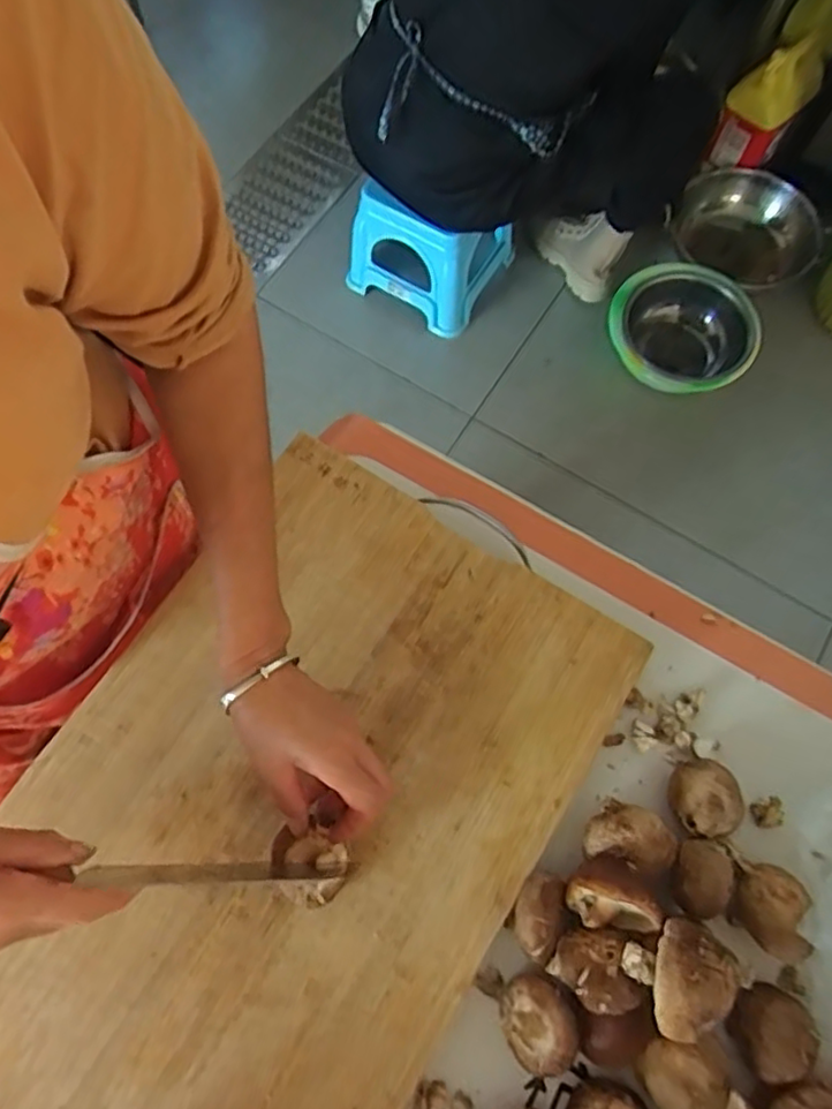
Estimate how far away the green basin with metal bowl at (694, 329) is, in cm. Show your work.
Edge pixels: (607, 330), (763, 331)
Actual size ≈ 31.8 cm
Size in pixels = √((763 - 607)² + (331 - 330)²) = 156 px
Focal length ≈ 700 px
Depth = focal length × actual size / size in pixels = 700 × 31.8 / 156 = 142.7 cm
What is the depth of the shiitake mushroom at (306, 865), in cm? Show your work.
Edge pixels: (311, 828), (311, 908)
Actual size ≈ 5.3 cm
Size in pixels = 908 - 828 = 80 px
Depth = focal length × actual size / size in pixels = 700 × 5.3 / 80 = 46.4 cm
